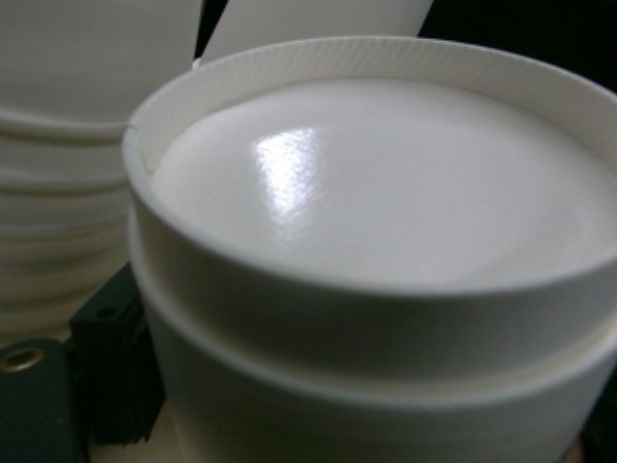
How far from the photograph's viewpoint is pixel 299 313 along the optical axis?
1.73 inches

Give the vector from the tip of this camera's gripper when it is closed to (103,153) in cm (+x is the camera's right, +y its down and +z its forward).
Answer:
(-5.4, -2.4, -2.3)

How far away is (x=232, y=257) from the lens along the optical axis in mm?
44

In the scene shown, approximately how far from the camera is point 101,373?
0.068 meters

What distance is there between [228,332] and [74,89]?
0.069 metres

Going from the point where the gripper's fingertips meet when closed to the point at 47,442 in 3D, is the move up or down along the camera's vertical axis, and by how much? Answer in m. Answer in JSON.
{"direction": "down", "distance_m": 0.018}

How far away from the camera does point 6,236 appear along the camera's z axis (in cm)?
9.9

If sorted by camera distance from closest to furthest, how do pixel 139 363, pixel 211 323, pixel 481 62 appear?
pixel 211 323 → pixel 139 363 → pixel 481 62

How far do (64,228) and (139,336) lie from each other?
0.168 feet

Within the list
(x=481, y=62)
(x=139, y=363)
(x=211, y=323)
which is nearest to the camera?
(x=211, y=323)

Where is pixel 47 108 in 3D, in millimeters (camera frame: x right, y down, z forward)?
(-54, -26, 87)

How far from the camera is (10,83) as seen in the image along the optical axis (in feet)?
0.267

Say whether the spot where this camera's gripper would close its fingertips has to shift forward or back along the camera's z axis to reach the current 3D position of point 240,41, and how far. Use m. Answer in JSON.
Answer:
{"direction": "forward", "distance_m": 0.047}

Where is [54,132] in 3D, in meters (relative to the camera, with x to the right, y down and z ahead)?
(-0.054, -0.021, 0.089)

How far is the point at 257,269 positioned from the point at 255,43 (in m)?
0.137

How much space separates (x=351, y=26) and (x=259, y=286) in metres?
0.135

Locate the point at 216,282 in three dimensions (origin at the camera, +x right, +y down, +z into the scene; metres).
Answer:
(-0.010, 0.006, 0.046)

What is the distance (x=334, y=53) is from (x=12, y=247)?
91 millimetres

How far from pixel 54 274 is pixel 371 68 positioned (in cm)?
9.9

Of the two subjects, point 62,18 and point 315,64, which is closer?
point 62,18

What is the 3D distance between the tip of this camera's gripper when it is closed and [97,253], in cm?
6.9

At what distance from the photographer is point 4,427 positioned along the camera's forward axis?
0.170ft

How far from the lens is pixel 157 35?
0.314 ft

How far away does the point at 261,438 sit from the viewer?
0.183 feet

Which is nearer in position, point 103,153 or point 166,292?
point 166,292

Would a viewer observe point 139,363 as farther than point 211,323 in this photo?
Yes

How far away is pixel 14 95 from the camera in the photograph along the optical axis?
83mm
